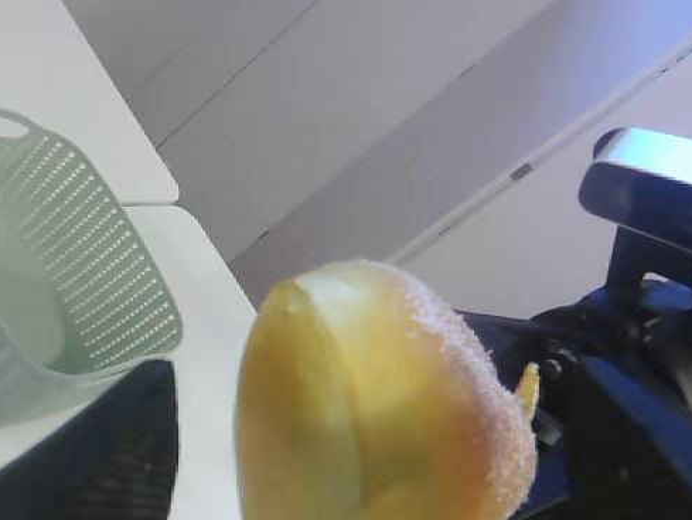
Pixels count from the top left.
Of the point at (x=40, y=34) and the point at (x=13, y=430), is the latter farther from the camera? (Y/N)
N.
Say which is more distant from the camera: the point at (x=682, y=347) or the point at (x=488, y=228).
The point at (x=488, y=228).
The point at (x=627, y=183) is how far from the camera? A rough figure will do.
About 23 cm.
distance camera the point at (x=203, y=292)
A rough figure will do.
About 73 cm.
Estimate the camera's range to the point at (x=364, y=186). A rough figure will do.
About 166 cm.
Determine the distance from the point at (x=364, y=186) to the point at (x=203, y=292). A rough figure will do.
About 97 cm.
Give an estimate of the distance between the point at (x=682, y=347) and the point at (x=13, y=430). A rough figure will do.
About 42 cm.
